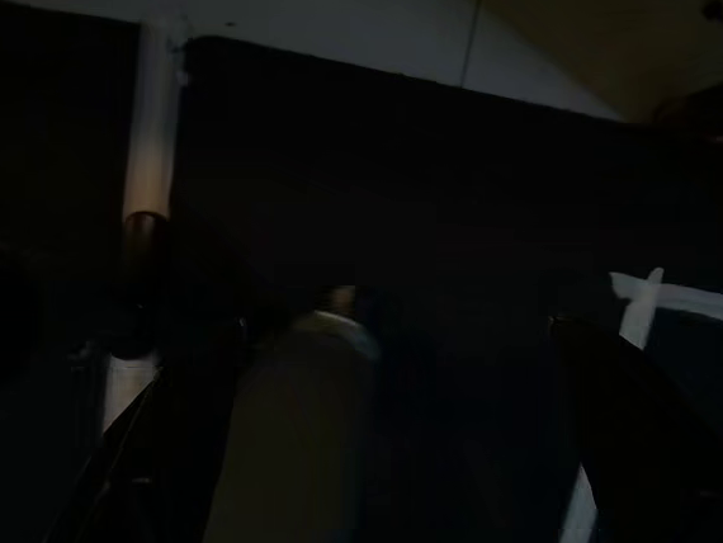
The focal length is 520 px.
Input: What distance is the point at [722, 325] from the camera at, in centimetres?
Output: 59.9
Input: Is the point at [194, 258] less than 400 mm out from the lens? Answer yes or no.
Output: no
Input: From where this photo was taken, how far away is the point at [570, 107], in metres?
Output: 0.604
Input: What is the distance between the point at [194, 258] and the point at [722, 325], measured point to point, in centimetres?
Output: 61.7
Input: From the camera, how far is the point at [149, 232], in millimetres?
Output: 590
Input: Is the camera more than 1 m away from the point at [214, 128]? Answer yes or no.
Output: no
